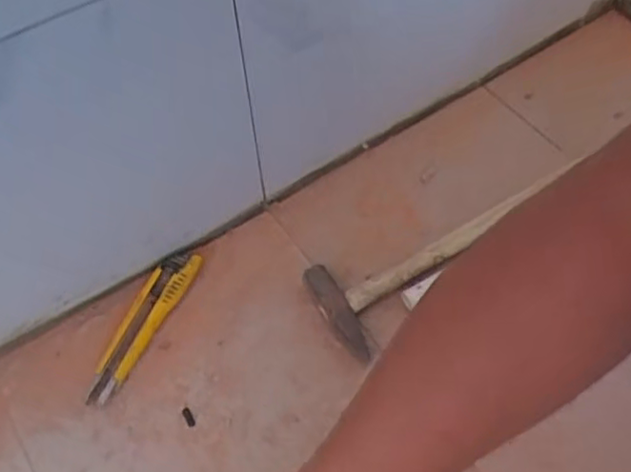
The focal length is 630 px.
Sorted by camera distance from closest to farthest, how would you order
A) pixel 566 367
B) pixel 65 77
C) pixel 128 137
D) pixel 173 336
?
pixel 566 367 < pixel 65 77 < pixel 128 137 < pixel 173 336

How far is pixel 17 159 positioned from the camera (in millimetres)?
462

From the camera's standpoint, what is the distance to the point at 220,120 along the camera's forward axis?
1.800 ft

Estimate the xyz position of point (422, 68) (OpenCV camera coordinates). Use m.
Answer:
(0.129, -0.202, 0.754)

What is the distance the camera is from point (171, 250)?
0.604m

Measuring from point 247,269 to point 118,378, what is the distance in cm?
15.5

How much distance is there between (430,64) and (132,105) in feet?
1.296

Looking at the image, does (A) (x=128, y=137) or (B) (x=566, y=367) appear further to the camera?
(A) (x=128, y=137)

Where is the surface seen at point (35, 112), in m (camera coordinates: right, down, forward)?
(-0.196, -0.086, 0.440)

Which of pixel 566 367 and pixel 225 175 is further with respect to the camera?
pixel 225 175

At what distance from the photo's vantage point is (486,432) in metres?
0.294

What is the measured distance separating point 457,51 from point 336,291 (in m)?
0.358

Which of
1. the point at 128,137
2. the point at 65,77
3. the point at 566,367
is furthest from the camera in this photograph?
the point at 128,137

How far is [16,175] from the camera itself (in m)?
0.471

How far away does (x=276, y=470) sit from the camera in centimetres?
51.0

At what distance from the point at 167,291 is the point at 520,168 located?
391 millimetres

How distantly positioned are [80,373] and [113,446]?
8.0cm

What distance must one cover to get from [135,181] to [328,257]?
0.640ft

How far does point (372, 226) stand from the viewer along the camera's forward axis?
2.122 feet

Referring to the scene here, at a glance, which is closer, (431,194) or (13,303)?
(13,303)

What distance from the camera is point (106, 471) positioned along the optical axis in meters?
0.519

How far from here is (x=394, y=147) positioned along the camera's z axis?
693 millimetres

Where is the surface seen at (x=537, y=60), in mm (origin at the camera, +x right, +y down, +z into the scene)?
(269, -214, 763)
